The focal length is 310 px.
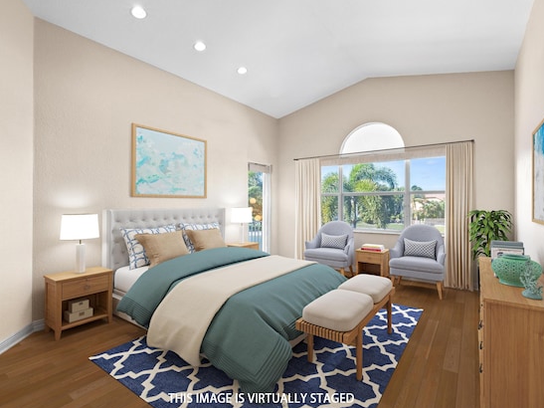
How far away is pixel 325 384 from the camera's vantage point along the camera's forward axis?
2.18m

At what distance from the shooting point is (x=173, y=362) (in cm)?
246

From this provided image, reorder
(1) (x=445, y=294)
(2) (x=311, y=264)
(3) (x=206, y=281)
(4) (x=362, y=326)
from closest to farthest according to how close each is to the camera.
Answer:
(4) (x=362, y=326), (3) (x=206, y=281), (2) (x=311, y=264), (1) (x=445, y=294)

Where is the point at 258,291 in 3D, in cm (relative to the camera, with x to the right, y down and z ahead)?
(-11, 71, 251)

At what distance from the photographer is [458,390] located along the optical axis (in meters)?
2.13

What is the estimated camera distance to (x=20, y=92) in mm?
2768

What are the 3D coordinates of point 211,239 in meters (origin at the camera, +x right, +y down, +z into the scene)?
(-0.80, 0.46, 4.03)

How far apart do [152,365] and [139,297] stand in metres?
0.65

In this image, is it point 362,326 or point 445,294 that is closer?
point 362,326

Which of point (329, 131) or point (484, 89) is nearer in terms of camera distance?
point (484, 89)

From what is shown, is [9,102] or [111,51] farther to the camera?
[111,51]

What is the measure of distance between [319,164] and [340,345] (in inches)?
146

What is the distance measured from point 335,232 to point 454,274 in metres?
1.89

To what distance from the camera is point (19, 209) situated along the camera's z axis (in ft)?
9.08

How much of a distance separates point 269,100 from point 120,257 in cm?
357

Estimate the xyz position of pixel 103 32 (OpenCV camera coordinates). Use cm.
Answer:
(-180, -184, 329)

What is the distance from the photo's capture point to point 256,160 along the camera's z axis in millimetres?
5872

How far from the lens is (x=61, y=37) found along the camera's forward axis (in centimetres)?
313

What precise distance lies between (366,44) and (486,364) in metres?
3.77

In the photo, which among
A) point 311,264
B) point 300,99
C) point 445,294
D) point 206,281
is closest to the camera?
point 206,281

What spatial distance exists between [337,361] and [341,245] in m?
2.85

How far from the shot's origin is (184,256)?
333 cm

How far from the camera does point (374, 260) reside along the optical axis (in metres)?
4.74
